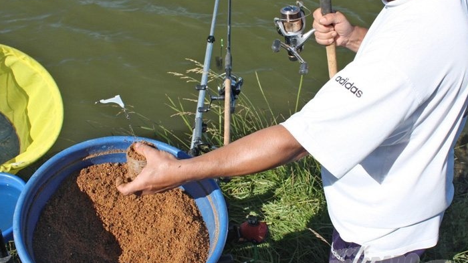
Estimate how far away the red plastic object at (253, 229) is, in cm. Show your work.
Opposite edges: (238, 229), (268, 229)
True size ≈ 16.6 cm
Size in the image = 268 − 238 = 30 px
Focal length ≈ 530 px
Distance from the camera = focal length × true size / size in the image = 530 × 16.6 / 30 = 293.3 cm
